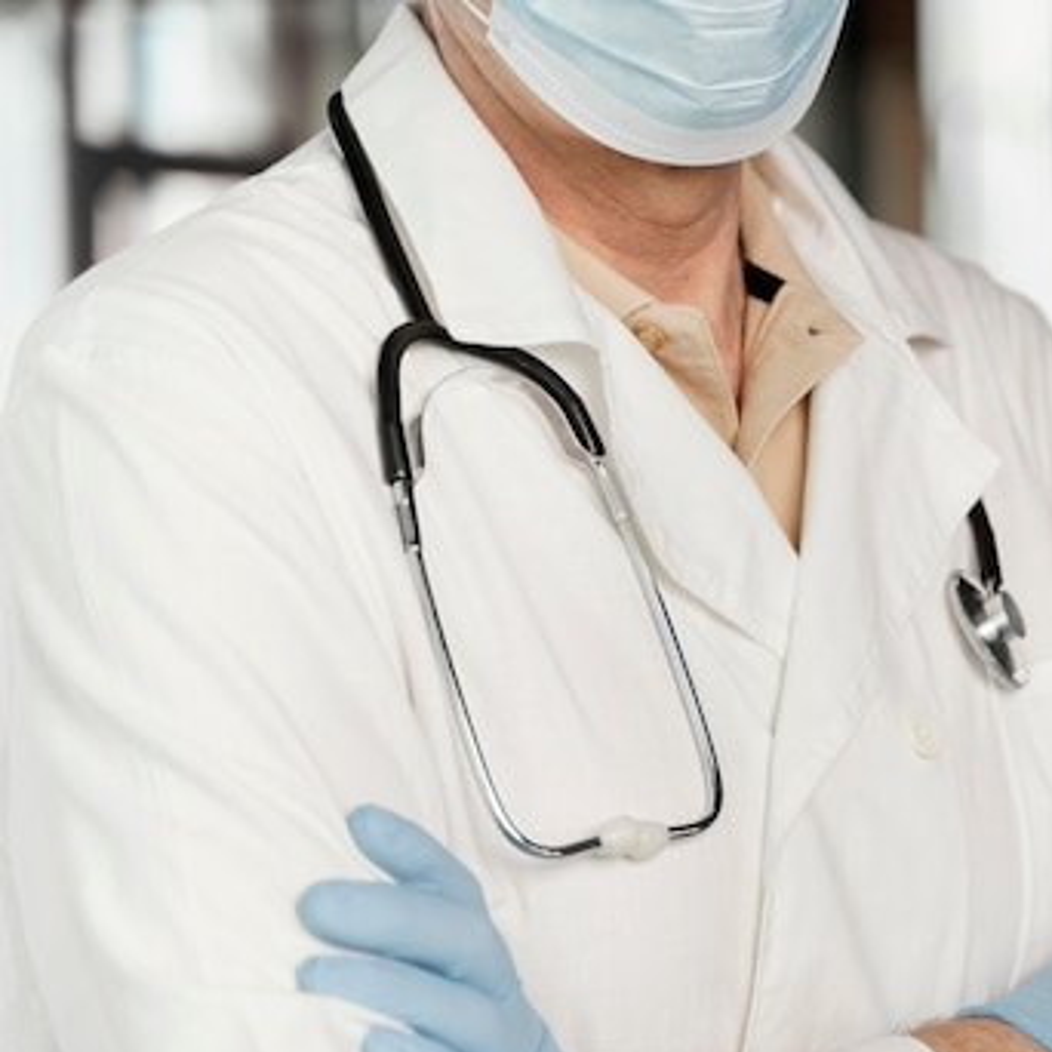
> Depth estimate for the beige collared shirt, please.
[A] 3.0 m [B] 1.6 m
[B] 1.6 m
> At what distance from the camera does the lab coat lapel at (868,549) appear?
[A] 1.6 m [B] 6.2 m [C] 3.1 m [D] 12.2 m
[A] 1.6 m
